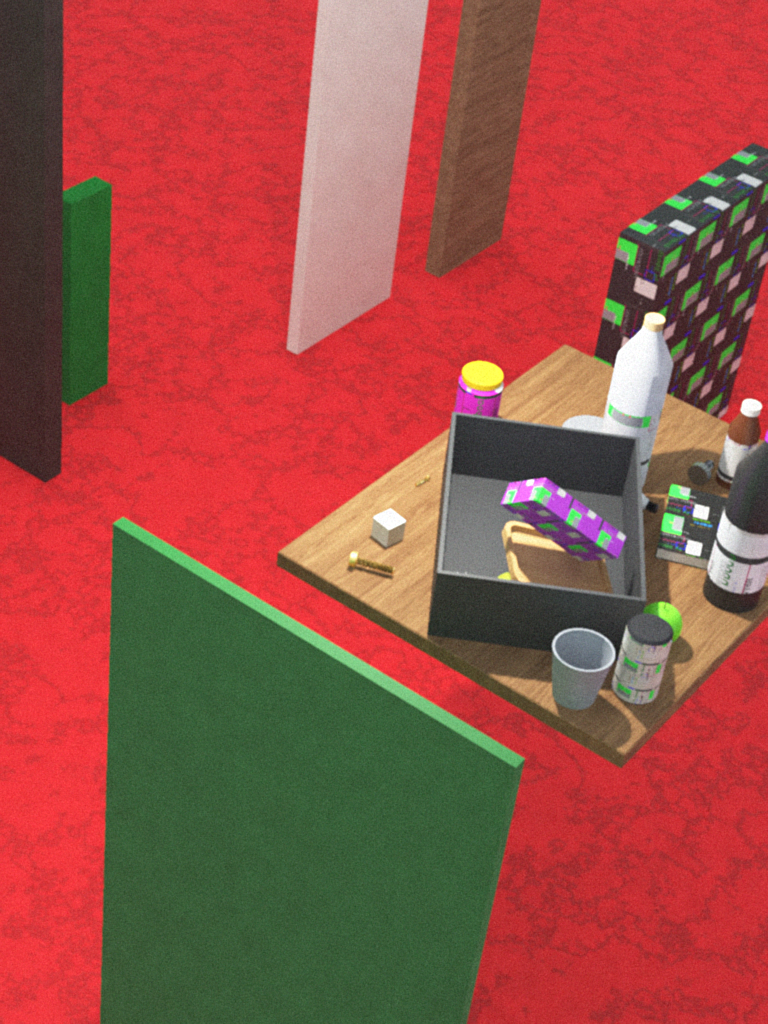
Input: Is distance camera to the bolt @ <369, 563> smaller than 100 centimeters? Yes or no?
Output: no
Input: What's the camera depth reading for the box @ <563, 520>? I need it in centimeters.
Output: 275
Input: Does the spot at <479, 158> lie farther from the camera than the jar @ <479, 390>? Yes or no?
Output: yes
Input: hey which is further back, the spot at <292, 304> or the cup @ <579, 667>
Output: spot at <292, 304>
